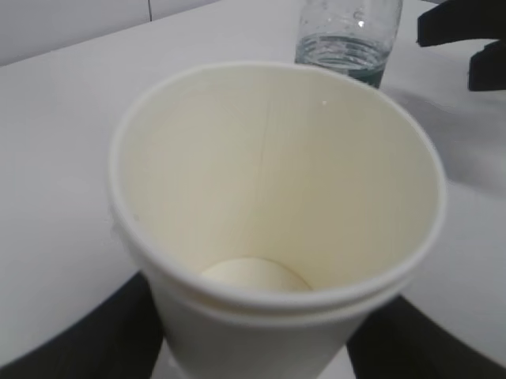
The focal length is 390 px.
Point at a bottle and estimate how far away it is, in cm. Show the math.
Pixel: (348, 40)
Opposite edges: (300, 17), (392, 45)
Size in the image = sqrt((392 - 300)**2 + (45 - 17)**2) = 96 px
Real size ~ 5.9 cm
Depth = focal length * real size / size in the image = 390 * 5.9 / 96 = 24.0 cm
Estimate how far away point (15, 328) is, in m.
0.177
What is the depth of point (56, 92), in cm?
35.2
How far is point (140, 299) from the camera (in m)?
0.093
